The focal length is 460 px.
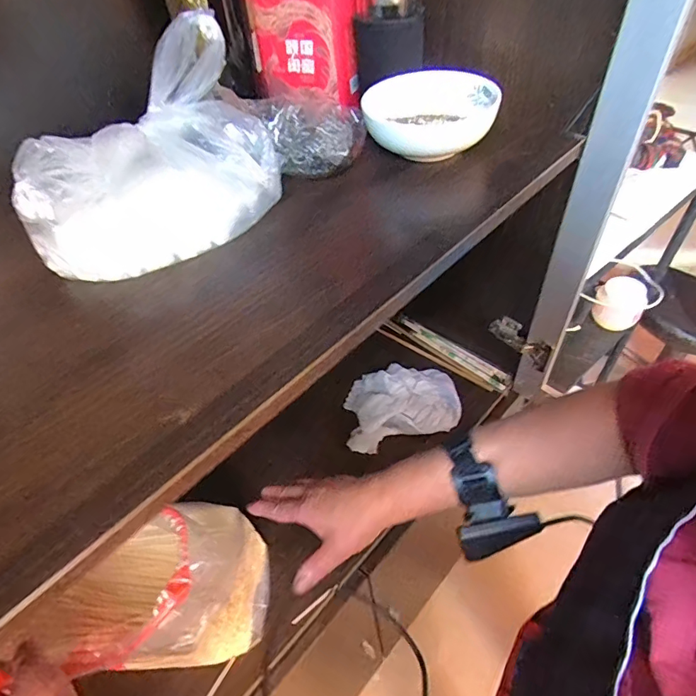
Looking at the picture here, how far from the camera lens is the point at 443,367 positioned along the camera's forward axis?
2.591 ft

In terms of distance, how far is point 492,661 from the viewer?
3.521 feet

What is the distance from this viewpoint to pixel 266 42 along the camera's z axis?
20.02 inches

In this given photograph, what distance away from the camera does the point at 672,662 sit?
0.642 feet

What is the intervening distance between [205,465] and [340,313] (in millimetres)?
132

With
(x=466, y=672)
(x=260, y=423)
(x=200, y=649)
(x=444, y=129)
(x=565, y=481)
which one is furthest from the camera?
(x=466, y=672)

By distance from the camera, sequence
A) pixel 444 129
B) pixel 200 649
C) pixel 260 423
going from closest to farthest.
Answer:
pixel 260 423 < pixel 444 129 < pixel 200 649

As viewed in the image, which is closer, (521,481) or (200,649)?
(521,481)

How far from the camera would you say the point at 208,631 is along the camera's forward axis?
0.469m

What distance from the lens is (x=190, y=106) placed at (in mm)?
377

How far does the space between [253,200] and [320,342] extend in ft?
0.474

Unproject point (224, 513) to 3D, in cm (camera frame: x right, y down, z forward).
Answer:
(-13.9, 18.7, 51.9)

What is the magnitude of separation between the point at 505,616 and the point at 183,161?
3.901 feet

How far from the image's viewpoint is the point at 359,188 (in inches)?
17.64

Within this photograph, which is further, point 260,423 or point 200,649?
point 200,649

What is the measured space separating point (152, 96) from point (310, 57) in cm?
19.9

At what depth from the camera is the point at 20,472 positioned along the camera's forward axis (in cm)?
25.9

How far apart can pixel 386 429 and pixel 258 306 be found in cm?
40.7

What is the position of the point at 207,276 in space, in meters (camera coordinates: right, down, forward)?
(-0.118, -0.060, 0.386)

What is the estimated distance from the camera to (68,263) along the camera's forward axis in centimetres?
35.1

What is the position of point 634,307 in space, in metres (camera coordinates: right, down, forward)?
(0.764, -0.108, 1.224)

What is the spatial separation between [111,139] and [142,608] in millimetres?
461

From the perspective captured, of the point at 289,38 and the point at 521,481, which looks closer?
the point at 521,481
